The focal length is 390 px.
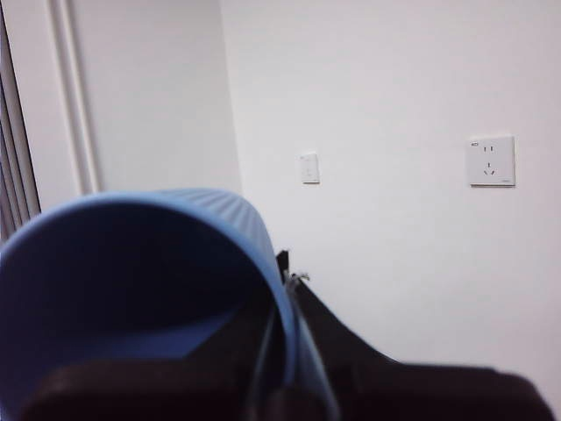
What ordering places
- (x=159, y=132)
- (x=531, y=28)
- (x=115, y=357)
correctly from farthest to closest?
(x=159, y=132) → (x=531, y=28) → (x=115, y=357)

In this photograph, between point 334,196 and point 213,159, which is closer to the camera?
point 334,196

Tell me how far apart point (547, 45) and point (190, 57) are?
0.868 meters

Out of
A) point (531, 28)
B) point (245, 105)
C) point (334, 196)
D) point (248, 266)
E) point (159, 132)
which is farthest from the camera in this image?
point (245, 105)

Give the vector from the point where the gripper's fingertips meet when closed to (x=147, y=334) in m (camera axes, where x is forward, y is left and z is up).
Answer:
(0.028, 0.057, -0.025)

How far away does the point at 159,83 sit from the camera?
1.086 metres

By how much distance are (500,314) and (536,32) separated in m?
0.504

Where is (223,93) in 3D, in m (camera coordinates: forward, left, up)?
(1.198, 0.195, 0.350)

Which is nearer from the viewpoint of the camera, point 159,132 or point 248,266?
point 248,266

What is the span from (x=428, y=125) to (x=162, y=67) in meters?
0.723

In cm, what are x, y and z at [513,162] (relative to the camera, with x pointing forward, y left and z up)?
(68.7, -39.0, 8.0)

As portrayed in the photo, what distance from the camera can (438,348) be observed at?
89.8 cm

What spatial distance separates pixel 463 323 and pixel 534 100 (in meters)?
0.459

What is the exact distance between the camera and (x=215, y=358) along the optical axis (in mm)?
79

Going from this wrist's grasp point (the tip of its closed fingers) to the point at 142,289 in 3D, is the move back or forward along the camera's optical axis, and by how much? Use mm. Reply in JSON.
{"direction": "forward", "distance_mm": 37}

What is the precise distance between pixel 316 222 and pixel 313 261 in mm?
132

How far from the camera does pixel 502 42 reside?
2.195 feet

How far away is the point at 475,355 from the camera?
830mm

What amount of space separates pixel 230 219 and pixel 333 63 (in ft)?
2.980

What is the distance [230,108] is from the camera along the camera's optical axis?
1.216 metres

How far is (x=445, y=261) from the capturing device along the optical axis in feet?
2.732

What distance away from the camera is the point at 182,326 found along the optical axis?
176 millimetres

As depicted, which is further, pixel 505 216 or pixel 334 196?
pixel 334 196

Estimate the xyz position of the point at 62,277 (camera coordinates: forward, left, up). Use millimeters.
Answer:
(128, 73, -22)

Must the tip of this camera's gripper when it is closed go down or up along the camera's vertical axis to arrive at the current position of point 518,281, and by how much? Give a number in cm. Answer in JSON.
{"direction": "down", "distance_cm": 10.6}

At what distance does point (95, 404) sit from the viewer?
0.173 ft

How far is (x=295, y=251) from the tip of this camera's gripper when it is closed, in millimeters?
1070
